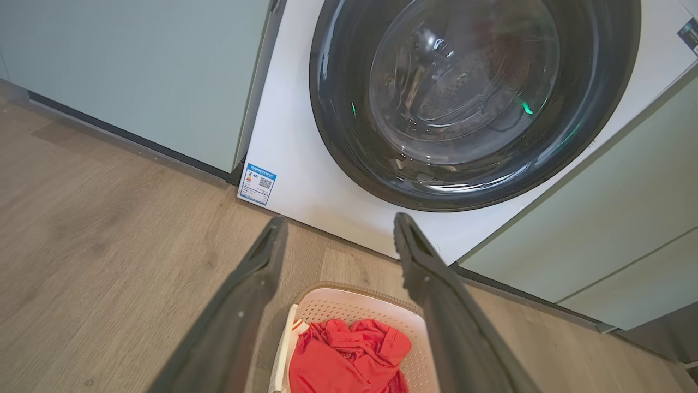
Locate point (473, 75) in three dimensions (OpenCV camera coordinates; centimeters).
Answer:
(20.8, -18.8, 43.9)

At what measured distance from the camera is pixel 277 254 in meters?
0.090

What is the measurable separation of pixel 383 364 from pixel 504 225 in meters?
0.422

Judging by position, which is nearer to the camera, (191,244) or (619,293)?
(191,244)

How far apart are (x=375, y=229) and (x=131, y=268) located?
20.14 inches

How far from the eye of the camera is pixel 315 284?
0.454 meters

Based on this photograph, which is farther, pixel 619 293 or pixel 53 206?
pixel 619 293

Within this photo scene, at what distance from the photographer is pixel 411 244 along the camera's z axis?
86 mm

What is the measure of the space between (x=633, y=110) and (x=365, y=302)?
57.6cm

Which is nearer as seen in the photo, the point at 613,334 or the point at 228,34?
the point at 228,34

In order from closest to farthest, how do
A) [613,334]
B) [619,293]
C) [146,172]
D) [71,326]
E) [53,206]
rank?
[71,326] → [53,206] → [146,172] → [619,293] → [613,334]

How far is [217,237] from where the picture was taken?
59.6 cm

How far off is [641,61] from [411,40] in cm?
35.5

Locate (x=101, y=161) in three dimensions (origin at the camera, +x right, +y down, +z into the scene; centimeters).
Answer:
(-57.5, -6.2, 60.3)

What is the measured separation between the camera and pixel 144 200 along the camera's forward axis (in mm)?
586

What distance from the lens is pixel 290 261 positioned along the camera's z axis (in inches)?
24.93

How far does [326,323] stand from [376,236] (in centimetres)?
25.2

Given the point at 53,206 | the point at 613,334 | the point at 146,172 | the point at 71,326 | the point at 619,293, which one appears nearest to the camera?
the point at 71,326

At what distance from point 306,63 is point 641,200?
77.5 cm

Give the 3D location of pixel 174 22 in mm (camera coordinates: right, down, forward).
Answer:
(-283, -270, 422)

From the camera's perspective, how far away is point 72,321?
1.286ft

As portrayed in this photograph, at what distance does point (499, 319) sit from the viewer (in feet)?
2.618

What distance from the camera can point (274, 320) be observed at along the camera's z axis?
1.720 ft
